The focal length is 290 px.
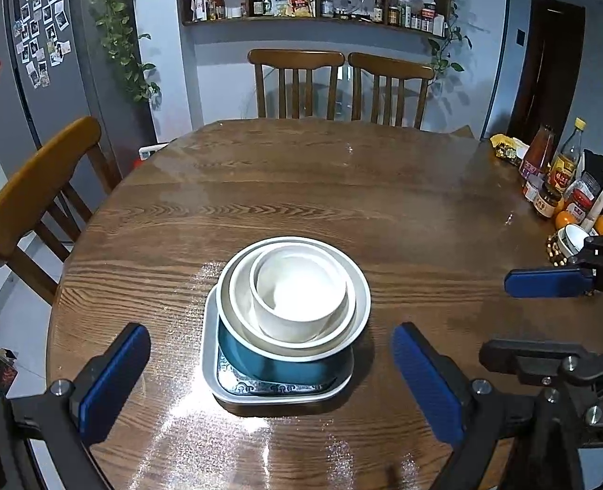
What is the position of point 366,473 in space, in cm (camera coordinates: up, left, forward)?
(-21.0, -6.6, 20.1)

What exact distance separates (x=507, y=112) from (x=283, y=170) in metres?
3.748

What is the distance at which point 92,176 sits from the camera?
1.060 m

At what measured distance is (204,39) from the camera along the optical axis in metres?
1.180

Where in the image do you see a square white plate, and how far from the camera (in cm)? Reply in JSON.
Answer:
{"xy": [273, 398], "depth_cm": 23.6}

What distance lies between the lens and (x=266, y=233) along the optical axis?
420 millimetres

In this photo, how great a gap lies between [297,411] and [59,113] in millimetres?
1392

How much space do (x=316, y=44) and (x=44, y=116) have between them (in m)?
1.376

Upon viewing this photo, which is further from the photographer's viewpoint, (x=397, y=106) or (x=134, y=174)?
(x=397, y=106)

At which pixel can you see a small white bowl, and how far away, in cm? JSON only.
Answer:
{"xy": [299, 295], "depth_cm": 28.5}

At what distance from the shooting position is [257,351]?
0.712 feet

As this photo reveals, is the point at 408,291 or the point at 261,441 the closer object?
the point at 261,441

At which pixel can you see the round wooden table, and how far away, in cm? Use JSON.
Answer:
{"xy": [367, 198], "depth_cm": 49.5}

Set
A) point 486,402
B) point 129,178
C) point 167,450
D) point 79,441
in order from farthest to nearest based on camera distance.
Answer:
point 129,178, point 167,450, point 486,402, point 79,441

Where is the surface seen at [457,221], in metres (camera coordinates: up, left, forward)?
(0.041, -0.282, 0.465)

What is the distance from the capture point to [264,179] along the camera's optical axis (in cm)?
52.4

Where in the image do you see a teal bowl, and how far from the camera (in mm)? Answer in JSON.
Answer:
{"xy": [273, 366], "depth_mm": 237}

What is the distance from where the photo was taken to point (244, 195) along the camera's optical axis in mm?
487

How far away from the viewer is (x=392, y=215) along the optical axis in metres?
0.465

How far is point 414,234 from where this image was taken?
435 mm

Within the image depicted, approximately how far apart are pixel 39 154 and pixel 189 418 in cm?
55.4
